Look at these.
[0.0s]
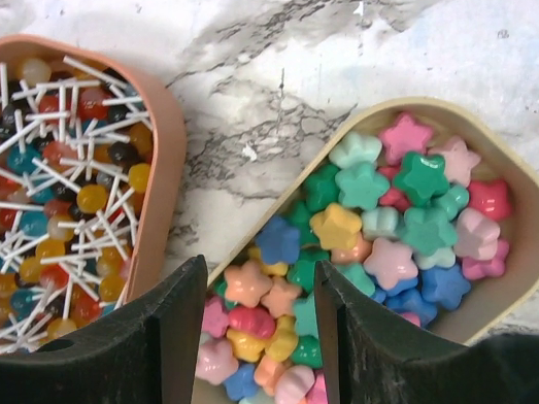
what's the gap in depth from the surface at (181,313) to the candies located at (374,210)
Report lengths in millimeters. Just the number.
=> 74
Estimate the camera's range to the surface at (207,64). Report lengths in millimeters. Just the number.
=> 210
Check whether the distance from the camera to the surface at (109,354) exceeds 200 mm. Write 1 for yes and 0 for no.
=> 0
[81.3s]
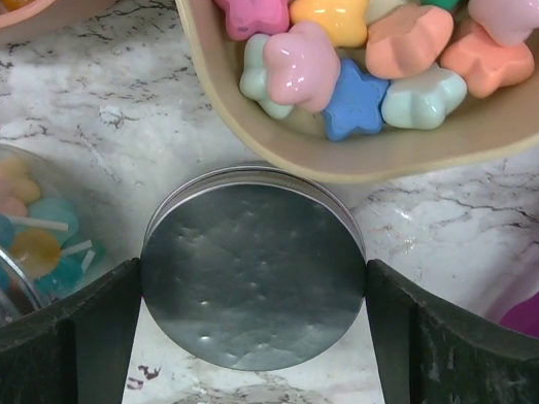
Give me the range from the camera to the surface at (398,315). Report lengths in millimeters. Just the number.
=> 110
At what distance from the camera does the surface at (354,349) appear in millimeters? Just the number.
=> 180
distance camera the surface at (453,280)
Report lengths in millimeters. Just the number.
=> 164
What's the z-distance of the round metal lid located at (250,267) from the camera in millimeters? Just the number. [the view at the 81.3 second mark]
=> 139
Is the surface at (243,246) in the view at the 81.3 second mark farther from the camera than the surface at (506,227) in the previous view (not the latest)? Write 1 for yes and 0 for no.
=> 0
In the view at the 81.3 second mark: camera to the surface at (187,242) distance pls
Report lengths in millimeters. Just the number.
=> 136
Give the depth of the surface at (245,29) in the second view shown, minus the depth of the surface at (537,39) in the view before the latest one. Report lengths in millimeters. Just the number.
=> -69
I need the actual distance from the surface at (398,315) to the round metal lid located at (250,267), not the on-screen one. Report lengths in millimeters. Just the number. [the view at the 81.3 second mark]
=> 52
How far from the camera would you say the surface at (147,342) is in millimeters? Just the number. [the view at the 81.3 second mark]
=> 184
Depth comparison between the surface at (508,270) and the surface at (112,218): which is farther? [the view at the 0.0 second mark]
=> surface at (112,218)
